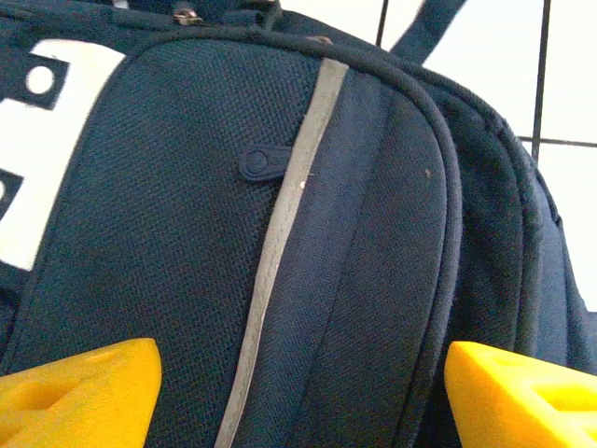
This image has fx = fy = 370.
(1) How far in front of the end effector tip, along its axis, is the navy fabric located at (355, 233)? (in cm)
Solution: around 3.7 cm
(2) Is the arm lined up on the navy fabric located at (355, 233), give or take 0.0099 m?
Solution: no
